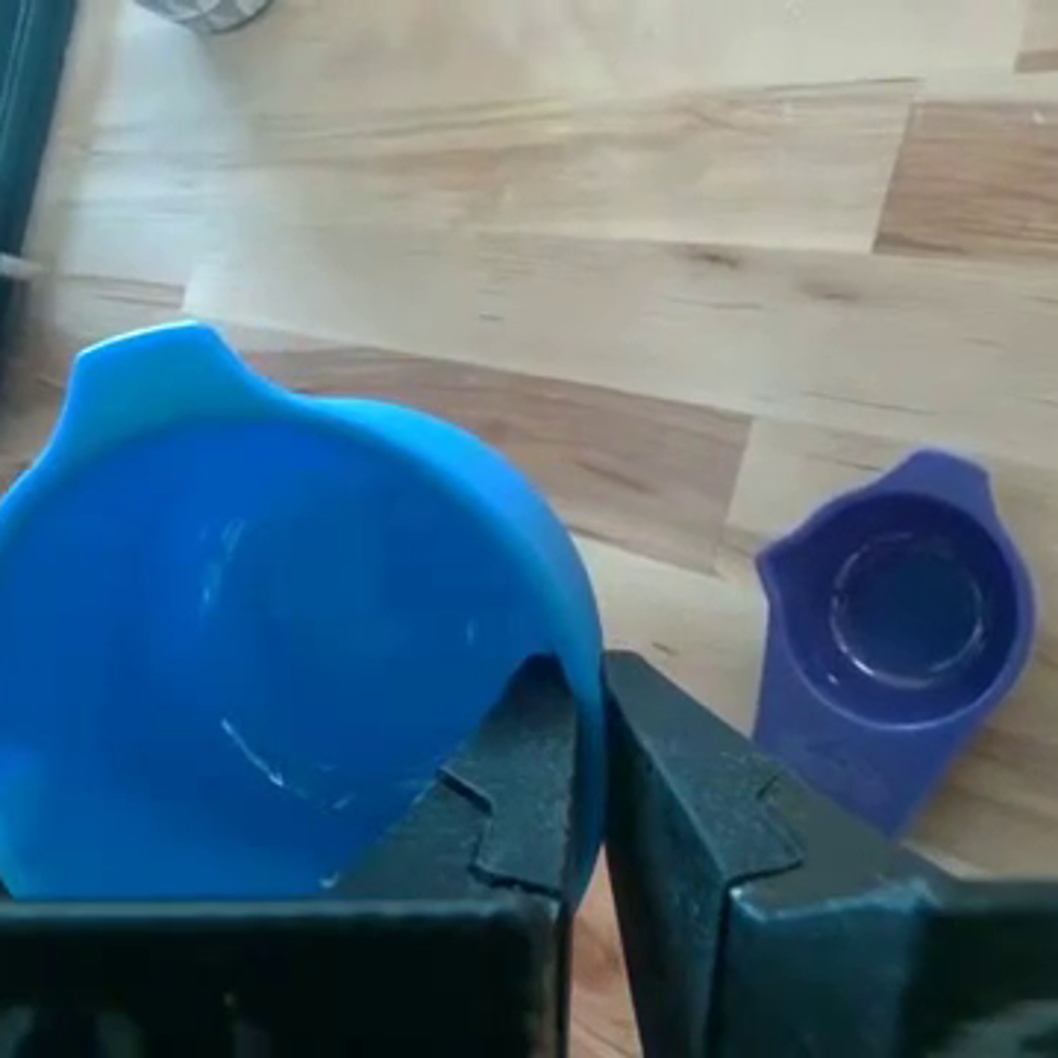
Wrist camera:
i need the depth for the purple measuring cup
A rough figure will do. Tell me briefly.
Somewhere near 21 centimeters.

